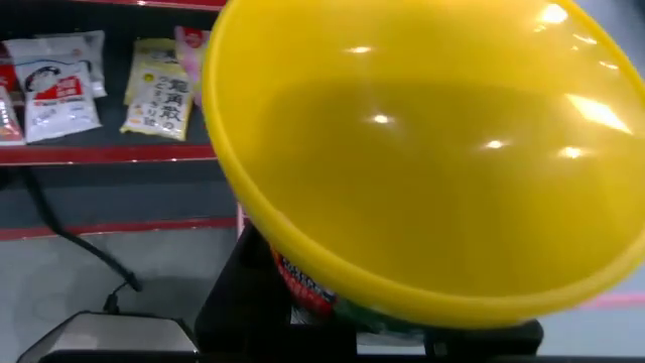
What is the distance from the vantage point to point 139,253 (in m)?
1.08

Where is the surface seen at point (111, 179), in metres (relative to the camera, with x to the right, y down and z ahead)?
(-0.664, -0.005, 1.063)

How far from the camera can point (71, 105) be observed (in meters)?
0.70

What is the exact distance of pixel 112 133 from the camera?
0.72 metres

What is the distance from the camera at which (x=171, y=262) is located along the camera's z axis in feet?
3.57

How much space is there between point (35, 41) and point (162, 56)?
0.796ft

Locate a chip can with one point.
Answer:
(422, 151)

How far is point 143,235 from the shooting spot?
109.5cm

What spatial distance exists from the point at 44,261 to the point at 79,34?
724 mm

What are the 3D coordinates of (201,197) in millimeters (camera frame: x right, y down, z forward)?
(-383, 50, 1078)

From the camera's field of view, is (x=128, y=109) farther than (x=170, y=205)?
No

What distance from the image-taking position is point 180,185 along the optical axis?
3.554ft

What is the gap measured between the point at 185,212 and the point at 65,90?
0.47 meters

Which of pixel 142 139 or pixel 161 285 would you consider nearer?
pixel 142 139

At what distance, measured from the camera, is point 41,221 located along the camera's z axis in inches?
39.77

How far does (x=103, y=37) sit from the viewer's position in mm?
789

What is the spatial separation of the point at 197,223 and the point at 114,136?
432 mm

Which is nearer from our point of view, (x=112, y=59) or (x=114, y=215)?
(x=112, y=59)
